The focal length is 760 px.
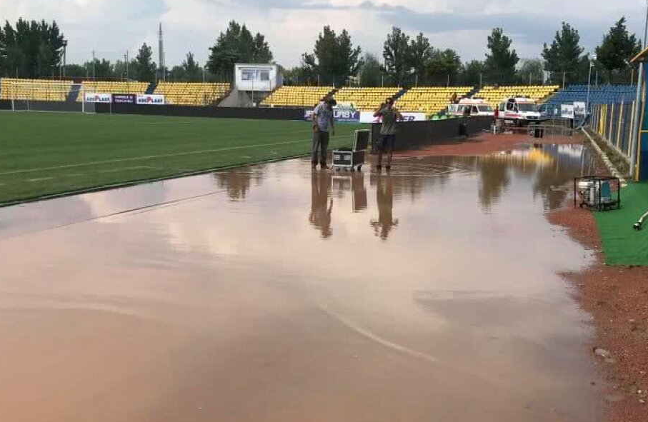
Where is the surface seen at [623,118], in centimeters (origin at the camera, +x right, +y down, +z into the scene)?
(1053, -324, 2655)

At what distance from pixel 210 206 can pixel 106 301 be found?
620cm

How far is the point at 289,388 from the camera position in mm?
5066

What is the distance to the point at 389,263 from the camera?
8.90m

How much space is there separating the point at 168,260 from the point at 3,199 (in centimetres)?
602

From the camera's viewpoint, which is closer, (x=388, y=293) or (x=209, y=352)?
(x=209, y=352)

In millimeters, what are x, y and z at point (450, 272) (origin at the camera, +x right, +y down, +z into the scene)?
(1426, 693, 8482)

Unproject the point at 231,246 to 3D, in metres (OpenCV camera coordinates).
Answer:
(-1.18, 0.46, 9.68)

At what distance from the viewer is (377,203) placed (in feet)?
46.3

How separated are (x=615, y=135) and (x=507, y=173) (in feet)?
42.3

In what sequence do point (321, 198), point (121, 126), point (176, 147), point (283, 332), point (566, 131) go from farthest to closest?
point (566, 131) → point (121, 126) → point (176, 147) → point (321, 198) → point (283, 332)

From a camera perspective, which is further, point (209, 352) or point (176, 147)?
point (176, 147)

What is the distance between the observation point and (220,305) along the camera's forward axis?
7000 millimetres

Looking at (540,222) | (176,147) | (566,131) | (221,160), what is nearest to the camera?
(540,222)

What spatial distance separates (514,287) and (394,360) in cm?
269

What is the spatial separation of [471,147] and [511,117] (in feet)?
79.4

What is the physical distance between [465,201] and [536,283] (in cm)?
655

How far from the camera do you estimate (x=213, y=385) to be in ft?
16.7

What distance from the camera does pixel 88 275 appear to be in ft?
26.3

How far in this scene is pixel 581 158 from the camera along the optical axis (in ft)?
91.4

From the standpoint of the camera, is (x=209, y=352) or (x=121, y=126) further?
(x=121, y=126)

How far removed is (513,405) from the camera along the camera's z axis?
485cm

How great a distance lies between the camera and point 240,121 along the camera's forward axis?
5751 centimetres
